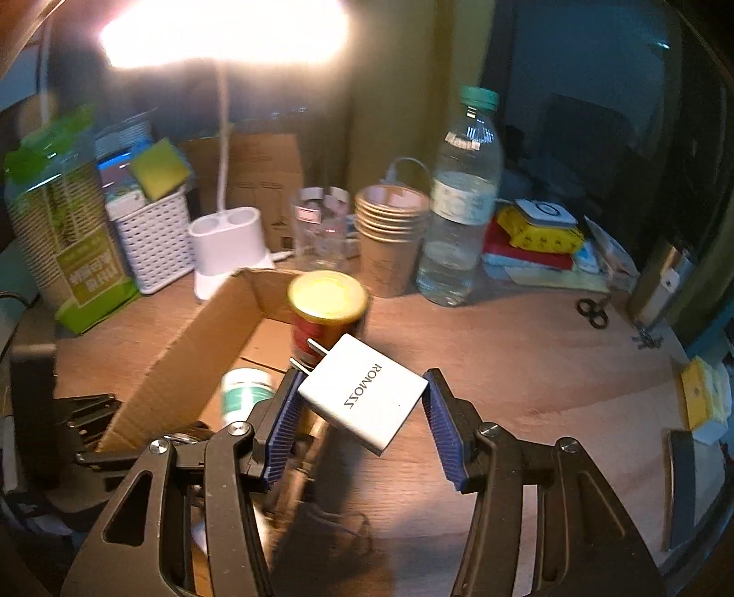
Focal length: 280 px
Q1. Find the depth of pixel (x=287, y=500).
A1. 10.8 centimetres

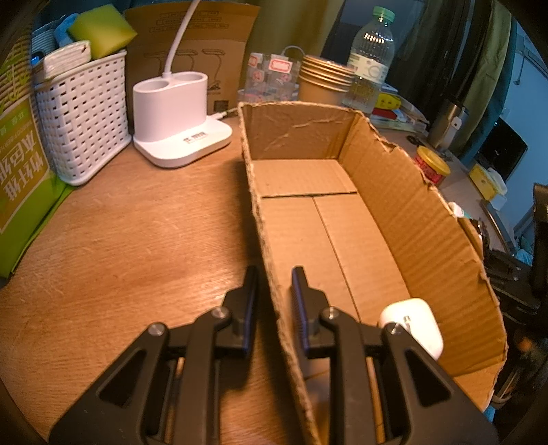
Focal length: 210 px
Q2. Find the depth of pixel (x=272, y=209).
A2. 17.3 centimetres

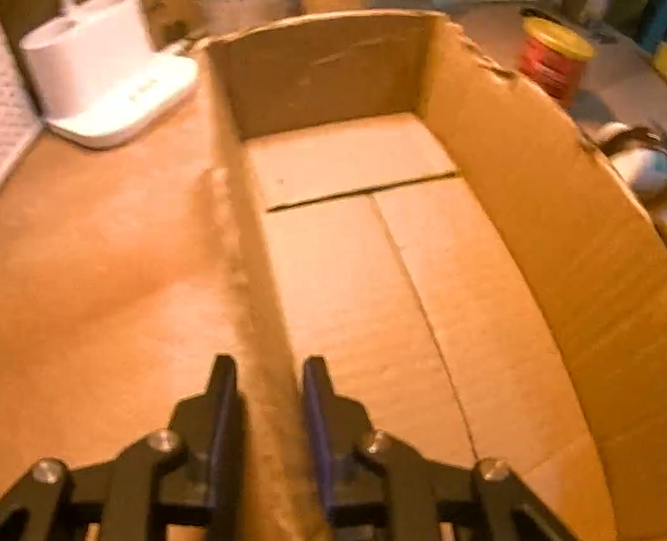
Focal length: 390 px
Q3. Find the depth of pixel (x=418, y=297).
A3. 15.5 centimetres

